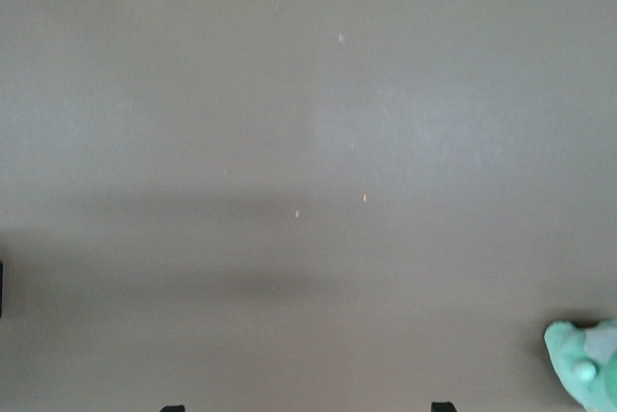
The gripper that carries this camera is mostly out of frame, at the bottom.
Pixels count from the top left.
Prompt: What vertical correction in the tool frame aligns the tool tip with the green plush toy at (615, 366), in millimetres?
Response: It's 74 mm down.

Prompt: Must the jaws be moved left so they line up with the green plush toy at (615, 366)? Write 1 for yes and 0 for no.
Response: 0

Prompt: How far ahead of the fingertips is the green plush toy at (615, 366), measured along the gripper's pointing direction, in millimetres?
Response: About 236 mm, forward only.

